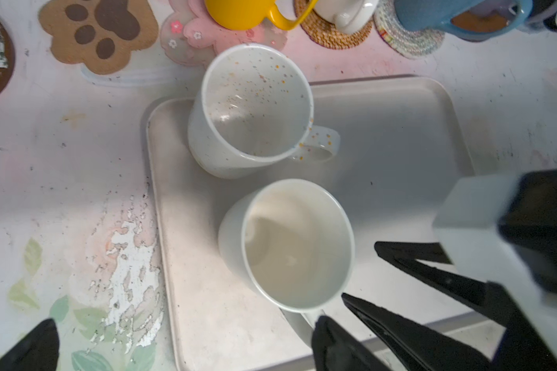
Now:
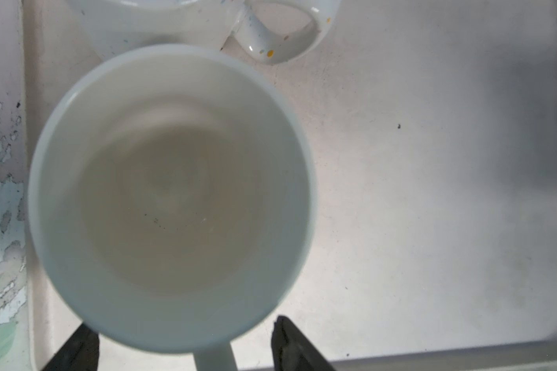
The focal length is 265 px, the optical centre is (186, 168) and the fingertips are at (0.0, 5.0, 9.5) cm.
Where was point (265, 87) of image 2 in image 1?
[332, 199]
